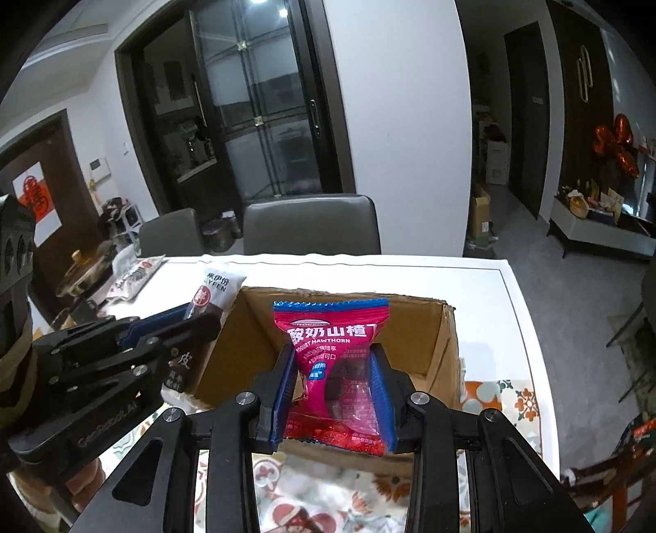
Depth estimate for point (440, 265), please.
50.1 cm
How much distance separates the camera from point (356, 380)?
10.4 cm
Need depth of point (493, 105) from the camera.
223.1 cm
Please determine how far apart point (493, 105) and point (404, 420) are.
389.7 cm
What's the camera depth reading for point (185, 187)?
183.1 cm
